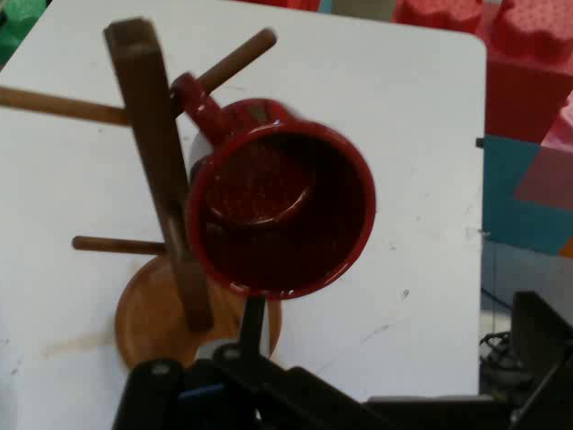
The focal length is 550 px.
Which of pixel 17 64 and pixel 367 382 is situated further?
pixel 17 64

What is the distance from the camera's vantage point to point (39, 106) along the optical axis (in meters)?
0.26

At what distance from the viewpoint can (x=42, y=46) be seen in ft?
2.36

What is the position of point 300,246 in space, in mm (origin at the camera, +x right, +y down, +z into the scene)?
(8, 19, 340)

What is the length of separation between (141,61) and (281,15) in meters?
0.56

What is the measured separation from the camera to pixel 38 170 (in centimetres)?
60.7

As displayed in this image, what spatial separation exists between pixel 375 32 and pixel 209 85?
1.710 ft

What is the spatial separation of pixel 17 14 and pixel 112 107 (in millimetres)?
1045

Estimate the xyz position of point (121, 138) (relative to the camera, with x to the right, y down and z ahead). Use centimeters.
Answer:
(-18.9, -8.8, 63.4)

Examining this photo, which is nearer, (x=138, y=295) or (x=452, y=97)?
(x=138, y=295)

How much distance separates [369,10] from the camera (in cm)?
165.6

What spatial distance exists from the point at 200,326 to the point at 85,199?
0.700ft

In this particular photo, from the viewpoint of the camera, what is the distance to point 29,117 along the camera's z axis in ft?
2.14

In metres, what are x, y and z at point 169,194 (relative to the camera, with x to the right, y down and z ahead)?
(-0.068, -0.012, 0.321)

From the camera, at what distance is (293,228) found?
0.36 meters

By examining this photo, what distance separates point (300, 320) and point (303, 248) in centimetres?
19.0

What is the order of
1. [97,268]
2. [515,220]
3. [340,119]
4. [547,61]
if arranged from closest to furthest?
[97,268]
[340,119]
[547,61]
[515,220]

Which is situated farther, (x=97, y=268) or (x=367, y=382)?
(x=97, y=268)

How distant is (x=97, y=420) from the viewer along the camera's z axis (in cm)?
46.0

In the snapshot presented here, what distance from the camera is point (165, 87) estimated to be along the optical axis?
0.852ft

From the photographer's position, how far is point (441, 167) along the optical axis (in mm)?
613

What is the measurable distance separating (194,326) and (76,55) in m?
0.43

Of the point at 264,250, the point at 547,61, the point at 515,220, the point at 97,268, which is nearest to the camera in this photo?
the point at 264,250
